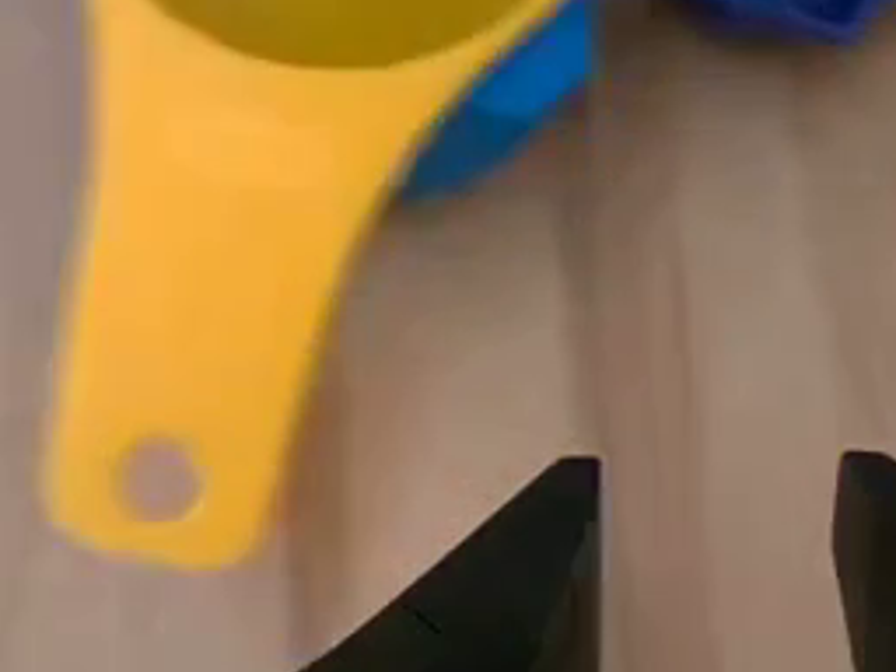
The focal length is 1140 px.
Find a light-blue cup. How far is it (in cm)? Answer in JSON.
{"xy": [537, 78], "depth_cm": 16.5}
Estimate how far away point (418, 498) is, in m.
0.186
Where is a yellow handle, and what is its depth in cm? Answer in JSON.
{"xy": [250, 152], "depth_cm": 14.7}
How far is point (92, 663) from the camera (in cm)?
17.4
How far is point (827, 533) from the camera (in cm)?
19.0
